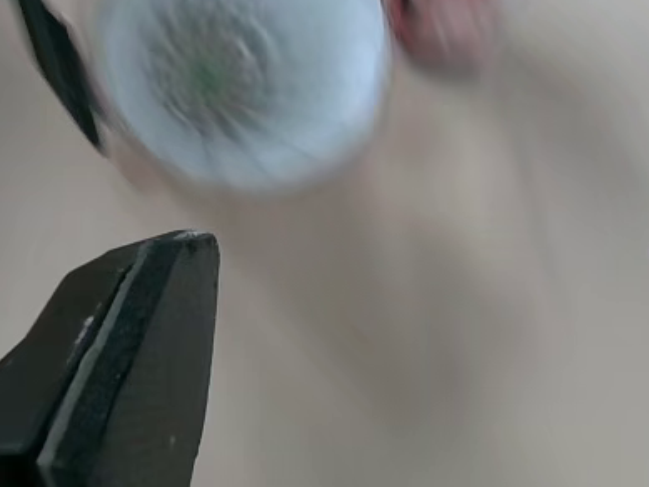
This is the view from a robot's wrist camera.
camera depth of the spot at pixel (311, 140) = 6 in
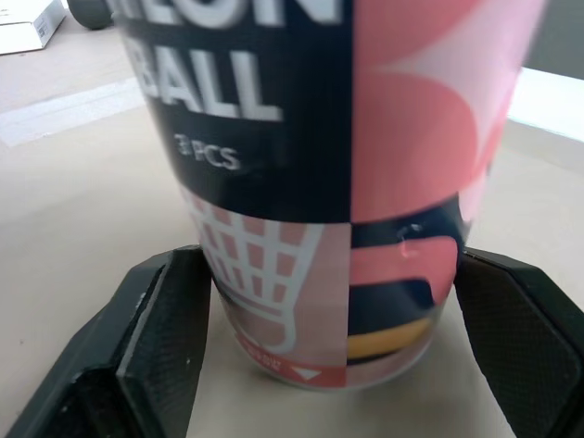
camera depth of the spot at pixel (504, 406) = 3 in
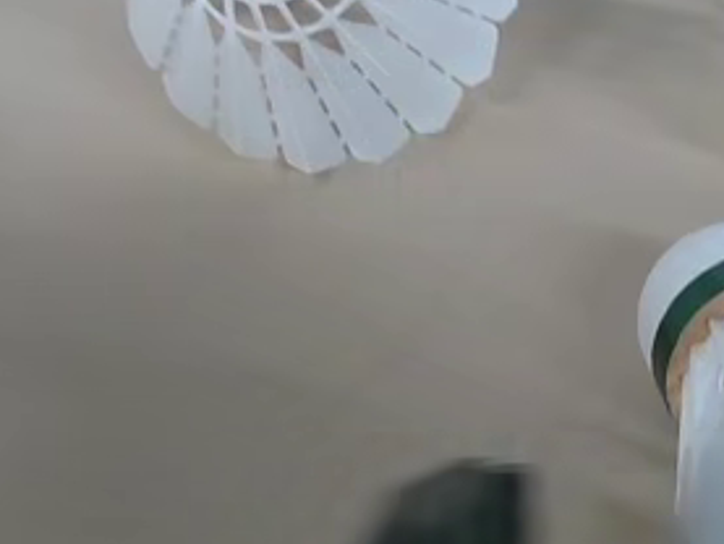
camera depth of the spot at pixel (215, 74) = 7 in
